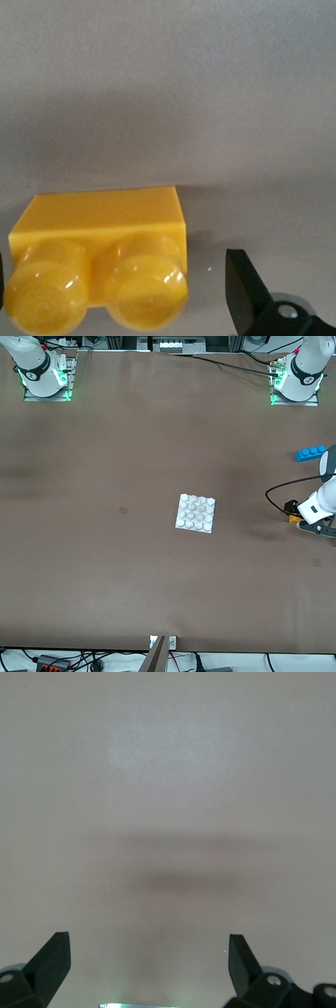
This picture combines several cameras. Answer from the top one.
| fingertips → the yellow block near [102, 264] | 3.4 centimetres |
